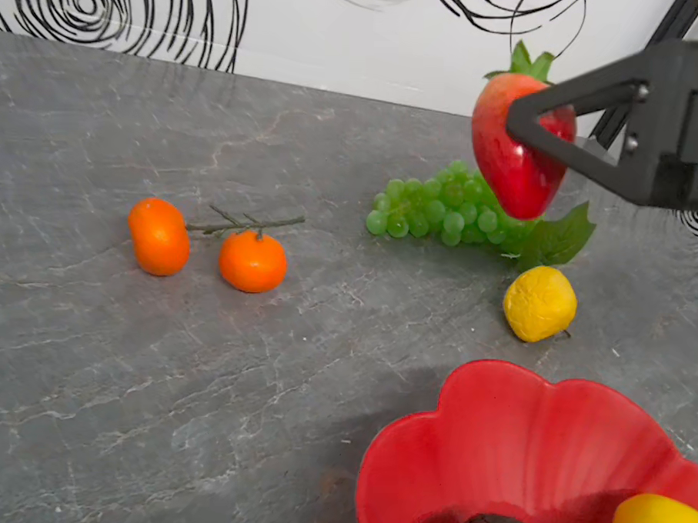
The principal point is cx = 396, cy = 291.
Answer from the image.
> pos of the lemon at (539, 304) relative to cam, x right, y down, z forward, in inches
(4.3, 0.0, 15.3)
